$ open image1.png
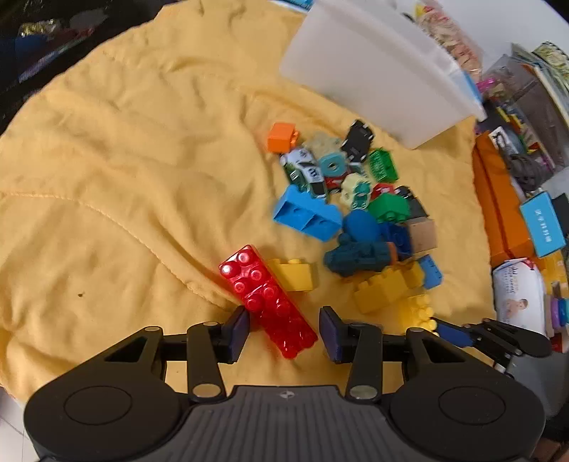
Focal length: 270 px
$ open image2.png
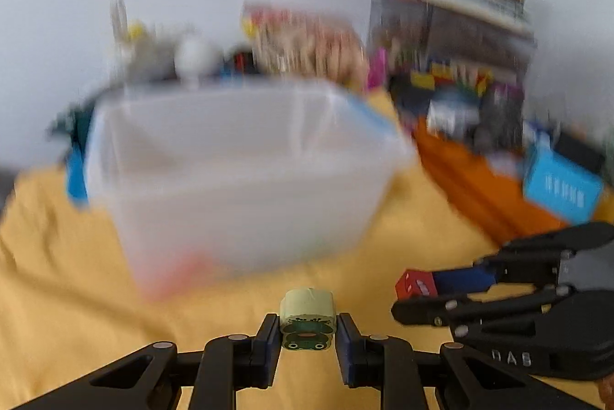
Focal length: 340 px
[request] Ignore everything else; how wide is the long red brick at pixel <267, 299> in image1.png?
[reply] 2.3 cm.
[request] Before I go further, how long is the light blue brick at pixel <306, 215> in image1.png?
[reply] 5.3 cm.
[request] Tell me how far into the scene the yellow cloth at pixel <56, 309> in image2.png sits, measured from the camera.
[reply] 23.5 cm.
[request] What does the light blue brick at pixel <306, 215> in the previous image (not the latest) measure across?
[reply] 2.9 cm.
